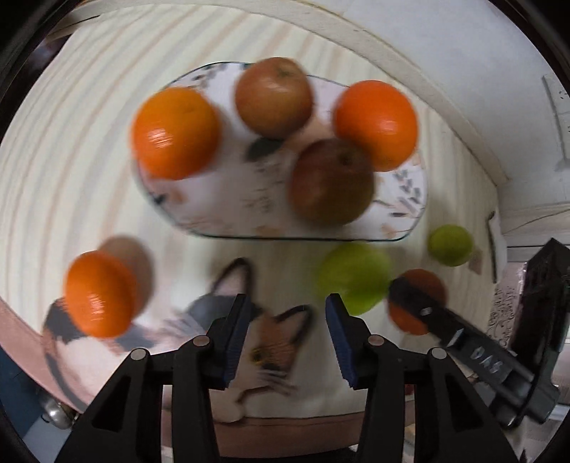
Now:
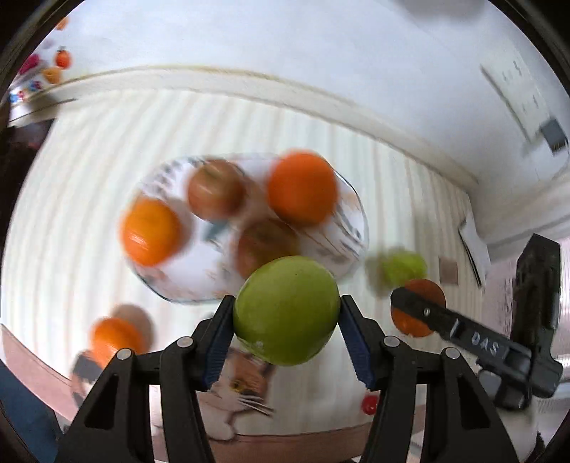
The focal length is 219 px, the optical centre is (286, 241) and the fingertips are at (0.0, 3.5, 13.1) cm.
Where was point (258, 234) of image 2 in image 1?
[336, 154]
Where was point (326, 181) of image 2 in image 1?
[414, 121]
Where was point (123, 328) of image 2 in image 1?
[111, 269]
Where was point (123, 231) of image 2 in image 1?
[135, 131]
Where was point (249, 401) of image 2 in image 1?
[268, 376]
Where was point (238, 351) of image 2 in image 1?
[268, 313]
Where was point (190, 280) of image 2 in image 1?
[220, 207]
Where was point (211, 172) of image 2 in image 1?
[282, 68]
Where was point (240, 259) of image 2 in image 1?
[296, 188]
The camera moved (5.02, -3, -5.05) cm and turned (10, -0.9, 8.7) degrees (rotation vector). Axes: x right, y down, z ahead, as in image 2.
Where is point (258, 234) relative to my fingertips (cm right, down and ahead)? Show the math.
In image 1: (336, 154)
Lens distortion: small
With the camera's turn undone = (336, 154) rotated by (-10, 0.9, -8.7) degrees = (327, 189)
Parallax in x = 327 - 258 = 69 px
Pixels from centre = 327 - 286 = 41 px
Depth = (focal length · move right - pixels from centre · move ahead) / parallax = (219 · 5.02 - 41 · (-5.05)) / 69 = (1099.38 - (-207.05)) / 69 = 1306.43 / 69 = 18.9 cm
Right of the camera = (x - centre x) · depth / focal length = (258 - 286) · 18.9 / 219 = -2.4 cm
Down from the camera = (y - centre y) · depth / focal length = (234 - 241) · 18.9 / 219 = -0.6 cm
Offset = (right, down, depth) - fingertips = (-2.4, -0.6, 18.9) - (0.0, 3.5, 13.1) = (-2.4, -4.1, 5.8) cm
If I closed now, would that point be between the fingertips? no
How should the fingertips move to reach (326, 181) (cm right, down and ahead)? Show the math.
In image 1: (414, 121)
Lens distortion: too large to triangulate
Depth by eye ≈ 20.1 cm
Right of the camera ≈ 3.8 cm
Down from the camera ≈ -5.8 cm
Offset = (right, down, depth) - fingertips = (3.8, -5.8, 20.1) - (0.0, 3.5, 13.1) = (3.8, -9.3, 7.0) cm
If I closed now, would that point be between the fingertips? no
